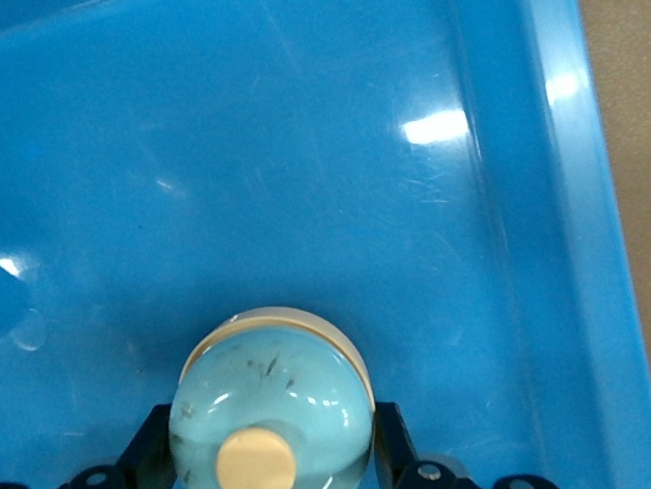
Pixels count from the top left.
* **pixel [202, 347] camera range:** 14.6 cm
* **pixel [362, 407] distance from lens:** 12.9 cm
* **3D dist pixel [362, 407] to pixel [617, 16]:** 14.3 cm
